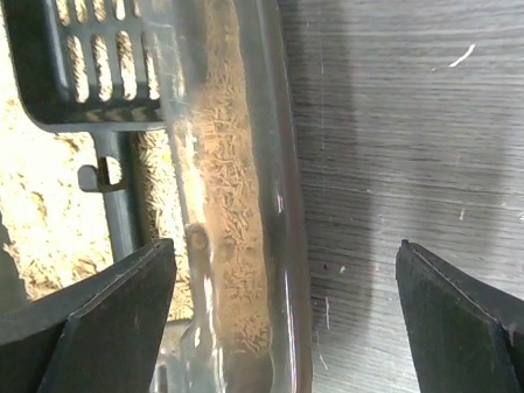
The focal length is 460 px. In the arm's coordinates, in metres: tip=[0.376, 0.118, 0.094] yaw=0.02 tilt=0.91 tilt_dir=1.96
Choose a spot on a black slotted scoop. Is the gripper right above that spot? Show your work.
Black slotted scoop: pixel (81, 46)
Going straight down, the gripper lands at: (357, 226)
Gap right in the image ≈ -0.145 m
Gap up in the image ≈ 0.096 m
Image right, in the arm's axes = (cos(yaw), sin(yaw)) = (cos(0.02), sin(0.02)) = (1.000, 0.020)
Image up, in the arm's axes = (-sin(yaw), cos(yaw)) = (-0.020, 1.000)
Move = gap right × image right + gap up × image up = -0.145 × (1.000, 0.020) + 0.096 × (-0.020, 1.000) = (-0.147, 0.093) m
Goal = tip + move = (0.376, 0.118) + (-0.147, 0.093) = (0.229, 0.211) m
Distance to move = √((-0.147)² + 0.093²) = 0.174 m
Lined up (within 0.02 m)? 0.174 ≥ 0.02, so no
